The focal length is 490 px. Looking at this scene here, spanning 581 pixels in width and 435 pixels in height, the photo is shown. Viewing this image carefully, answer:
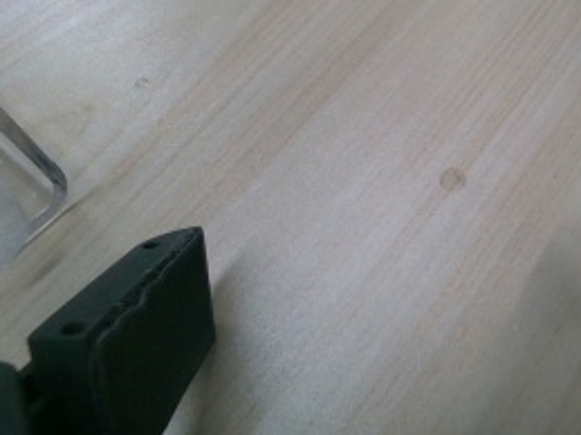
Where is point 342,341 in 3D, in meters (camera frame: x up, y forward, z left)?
(-0.025, 0.099, -0.011)

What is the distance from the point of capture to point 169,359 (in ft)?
0.249

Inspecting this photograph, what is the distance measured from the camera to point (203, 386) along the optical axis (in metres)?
0.099

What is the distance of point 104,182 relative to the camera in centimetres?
12.3

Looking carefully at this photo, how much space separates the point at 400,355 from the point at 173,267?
0.157ft

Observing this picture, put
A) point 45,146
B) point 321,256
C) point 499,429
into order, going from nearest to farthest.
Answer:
1. point 499,429
2. point 321,256
3. point 45,146

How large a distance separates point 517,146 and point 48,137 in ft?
0.383

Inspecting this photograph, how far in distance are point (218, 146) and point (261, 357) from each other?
0.053 m

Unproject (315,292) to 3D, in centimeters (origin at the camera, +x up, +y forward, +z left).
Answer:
(-1.6, 10.4, -0.6)

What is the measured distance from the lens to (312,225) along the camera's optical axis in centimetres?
11.1

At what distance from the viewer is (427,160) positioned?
0.115m

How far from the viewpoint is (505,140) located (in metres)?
0.115

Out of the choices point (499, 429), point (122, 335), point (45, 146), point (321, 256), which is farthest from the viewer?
point (45, 146)

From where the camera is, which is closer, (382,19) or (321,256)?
(321,256)

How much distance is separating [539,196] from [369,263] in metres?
0.044

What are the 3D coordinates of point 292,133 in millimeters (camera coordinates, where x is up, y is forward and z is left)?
(21, 123, -1)

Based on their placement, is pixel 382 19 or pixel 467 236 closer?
pixel 467 236

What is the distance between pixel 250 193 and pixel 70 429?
6.5cm

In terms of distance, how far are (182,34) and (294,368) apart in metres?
0.098

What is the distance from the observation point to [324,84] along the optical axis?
0.129 m

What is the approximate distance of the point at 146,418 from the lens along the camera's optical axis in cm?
7.0

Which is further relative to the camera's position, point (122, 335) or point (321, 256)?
point (321, 256)

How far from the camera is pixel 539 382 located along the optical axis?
90 millimetres
